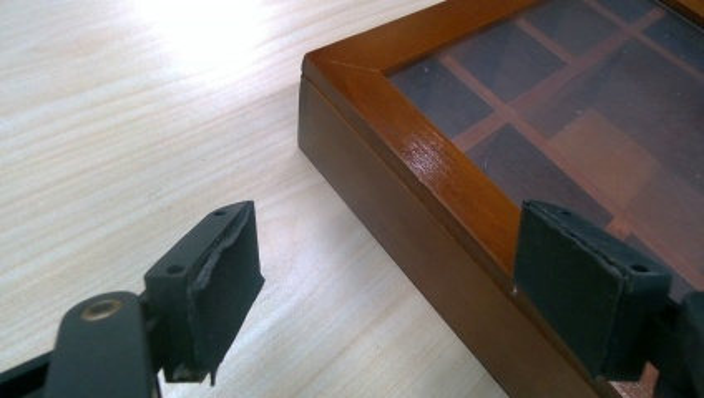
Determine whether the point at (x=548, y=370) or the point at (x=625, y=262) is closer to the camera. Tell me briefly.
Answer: The point at (x=625, y=262) is nearer.
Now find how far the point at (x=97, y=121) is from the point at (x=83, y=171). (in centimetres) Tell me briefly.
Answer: Close to 3.1 cm.
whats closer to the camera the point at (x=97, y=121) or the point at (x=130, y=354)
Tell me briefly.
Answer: The point at (x=130, y=354) is nearer the lens.
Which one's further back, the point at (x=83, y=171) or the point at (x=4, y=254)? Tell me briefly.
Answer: It would be the point at (x=83, y=171).
